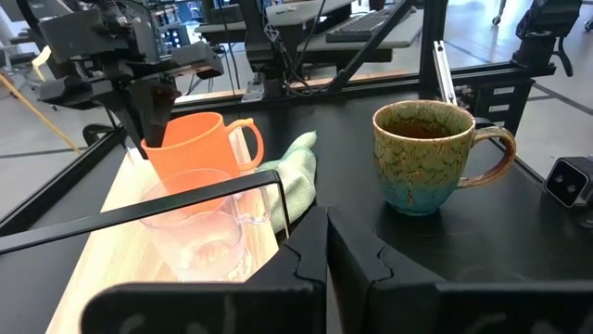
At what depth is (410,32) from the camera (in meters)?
0.915

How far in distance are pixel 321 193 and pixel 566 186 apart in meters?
0.283

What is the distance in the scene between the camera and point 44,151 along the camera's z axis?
2980 millimetres

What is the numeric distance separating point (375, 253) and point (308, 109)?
2.121 ft

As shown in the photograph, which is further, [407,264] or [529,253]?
[529,253]

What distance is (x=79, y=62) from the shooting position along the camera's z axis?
0.280 m

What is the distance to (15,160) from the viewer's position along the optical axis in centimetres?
288.1

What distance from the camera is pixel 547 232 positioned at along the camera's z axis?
1.061 ft

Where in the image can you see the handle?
[259,147]

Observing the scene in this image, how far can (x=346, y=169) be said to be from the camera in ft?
1.541

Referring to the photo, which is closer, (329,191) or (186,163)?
(186,163)

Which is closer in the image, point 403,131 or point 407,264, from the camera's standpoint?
point 407,264

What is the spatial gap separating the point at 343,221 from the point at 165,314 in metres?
0.063

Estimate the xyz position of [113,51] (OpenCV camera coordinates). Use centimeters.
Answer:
(-16.9, -10.8, 27.1)

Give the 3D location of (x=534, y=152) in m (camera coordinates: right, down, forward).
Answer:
(1.717, -0.128, 2.170)

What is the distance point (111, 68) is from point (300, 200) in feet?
0.813

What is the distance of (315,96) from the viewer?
73.5 centimetres

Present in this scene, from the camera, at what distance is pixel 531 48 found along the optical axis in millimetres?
703
